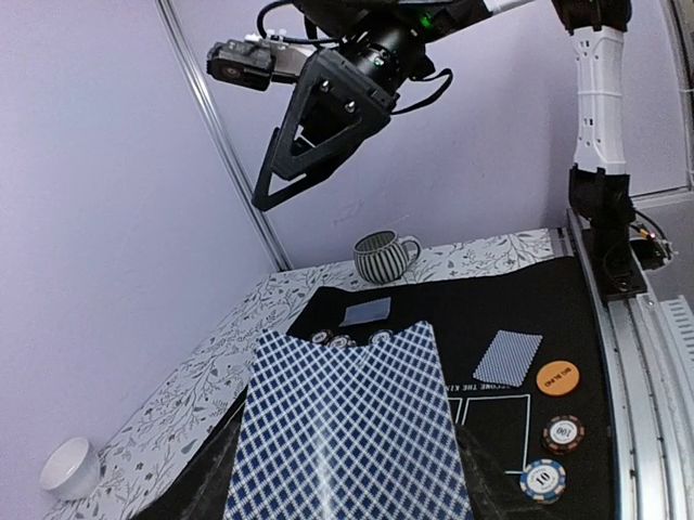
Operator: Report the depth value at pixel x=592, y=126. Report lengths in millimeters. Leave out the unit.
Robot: 374
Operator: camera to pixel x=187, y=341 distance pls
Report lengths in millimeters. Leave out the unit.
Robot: 734
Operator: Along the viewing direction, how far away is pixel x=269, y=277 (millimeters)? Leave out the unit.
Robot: 959
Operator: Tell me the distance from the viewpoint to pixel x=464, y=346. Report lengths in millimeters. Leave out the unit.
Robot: 453
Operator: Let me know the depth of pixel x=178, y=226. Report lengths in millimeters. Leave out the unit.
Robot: 758
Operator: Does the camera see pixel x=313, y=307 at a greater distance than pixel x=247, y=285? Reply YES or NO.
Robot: NO.
